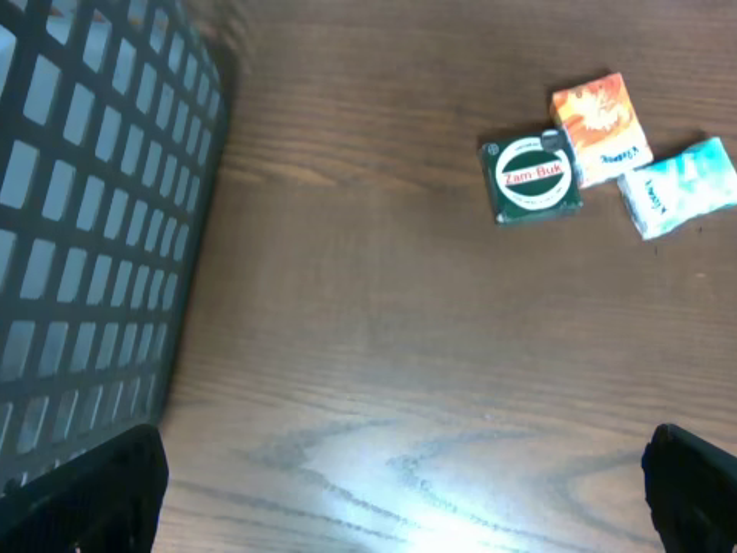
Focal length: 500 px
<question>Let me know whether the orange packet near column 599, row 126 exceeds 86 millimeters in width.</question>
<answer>no</answer>
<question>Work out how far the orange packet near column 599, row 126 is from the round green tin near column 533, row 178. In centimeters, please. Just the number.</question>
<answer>6.3</answer>
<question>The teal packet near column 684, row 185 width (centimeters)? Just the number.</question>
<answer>4.6</answer>
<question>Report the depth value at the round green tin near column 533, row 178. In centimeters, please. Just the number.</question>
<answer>37.1</answer>
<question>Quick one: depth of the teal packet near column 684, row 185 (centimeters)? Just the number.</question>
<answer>35.4</answer>
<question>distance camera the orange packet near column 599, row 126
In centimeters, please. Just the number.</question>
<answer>37.0</answer>
